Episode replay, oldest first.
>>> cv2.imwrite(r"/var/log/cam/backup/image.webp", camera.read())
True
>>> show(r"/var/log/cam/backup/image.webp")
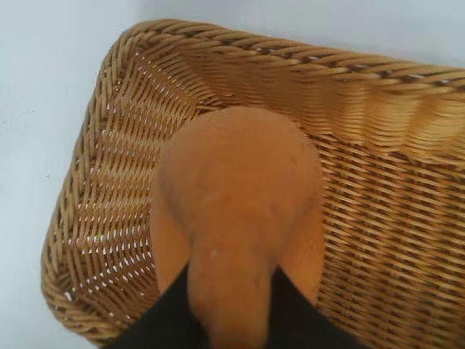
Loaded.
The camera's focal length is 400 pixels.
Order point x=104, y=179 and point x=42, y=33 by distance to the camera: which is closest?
point x=104, y=179
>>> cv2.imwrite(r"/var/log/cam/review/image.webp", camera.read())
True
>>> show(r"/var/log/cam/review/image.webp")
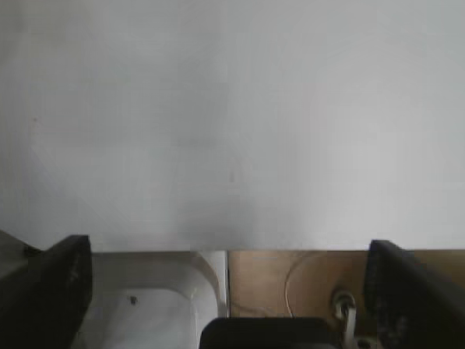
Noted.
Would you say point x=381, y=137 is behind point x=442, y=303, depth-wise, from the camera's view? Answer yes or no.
Yes.
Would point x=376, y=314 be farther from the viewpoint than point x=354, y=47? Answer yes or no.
No.
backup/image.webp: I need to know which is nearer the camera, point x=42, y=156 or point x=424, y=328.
point x=424, y=328
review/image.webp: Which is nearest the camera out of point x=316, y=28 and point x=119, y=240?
point x=316, y=28
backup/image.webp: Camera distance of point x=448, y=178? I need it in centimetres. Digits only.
23.9
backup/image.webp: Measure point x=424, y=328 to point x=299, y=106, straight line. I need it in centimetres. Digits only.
14.6
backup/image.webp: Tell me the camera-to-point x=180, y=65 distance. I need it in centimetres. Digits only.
25.7
